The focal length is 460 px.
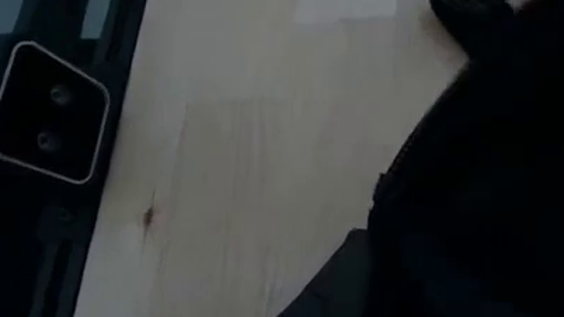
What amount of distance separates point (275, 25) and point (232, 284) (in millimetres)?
106

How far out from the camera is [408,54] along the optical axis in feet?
0.557

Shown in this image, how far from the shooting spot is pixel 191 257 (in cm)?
16.7

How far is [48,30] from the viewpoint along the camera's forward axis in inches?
7.24

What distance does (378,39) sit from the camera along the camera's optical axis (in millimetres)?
176

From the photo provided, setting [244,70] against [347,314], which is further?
[244,70]

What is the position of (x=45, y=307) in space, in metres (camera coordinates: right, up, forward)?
(-0.088, -0.056, 0.181)

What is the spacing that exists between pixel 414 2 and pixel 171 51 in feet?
0.347

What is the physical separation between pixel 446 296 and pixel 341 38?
0.133 metres

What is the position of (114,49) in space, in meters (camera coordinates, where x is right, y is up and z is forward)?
(-0.072, 0.047, 0.211)

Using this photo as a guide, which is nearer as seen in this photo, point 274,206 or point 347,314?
point 347,314

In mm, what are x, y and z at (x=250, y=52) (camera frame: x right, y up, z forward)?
(-12, 44, 194)

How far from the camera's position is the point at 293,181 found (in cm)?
16.7

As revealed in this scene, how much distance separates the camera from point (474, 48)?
0.156 m

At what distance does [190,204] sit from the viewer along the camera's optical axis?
17.7cm

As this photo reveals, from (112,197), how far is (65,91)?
0.043 metres

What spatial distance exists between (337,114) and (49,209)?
4.69 inches

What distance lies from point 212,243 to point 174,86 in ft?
0.238

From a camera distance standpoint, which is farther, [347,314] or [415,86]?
[415,86]

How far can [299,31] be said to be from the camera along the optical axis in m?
0.190

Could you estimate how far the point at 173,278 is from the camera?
16.6cm
